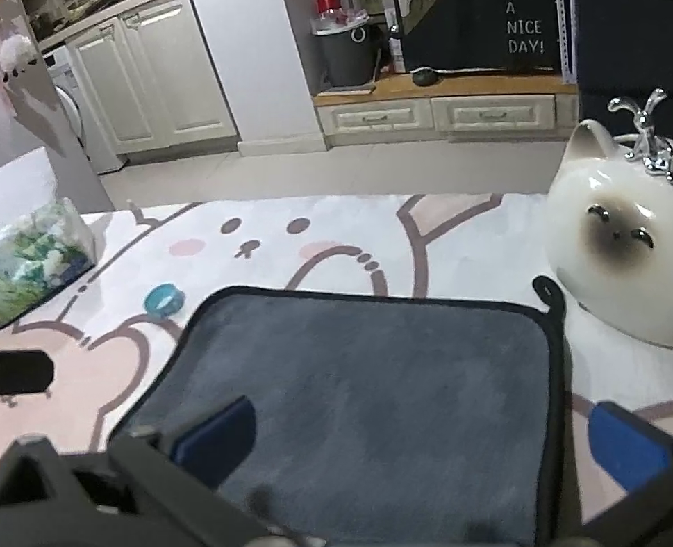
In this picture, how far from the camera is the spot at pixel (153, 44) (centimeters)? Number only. 220.6
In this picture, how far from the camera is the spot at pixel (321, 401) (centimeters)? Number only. 34.4
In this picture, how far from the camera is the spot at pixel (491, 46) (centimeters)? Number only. 179.4
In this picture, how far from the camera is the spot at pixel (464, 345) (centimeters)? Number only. 34.6
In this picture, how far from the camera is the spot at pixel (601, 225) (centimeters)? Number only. 29.6
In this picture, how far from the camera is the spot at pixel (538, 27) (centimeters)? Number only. 166.2
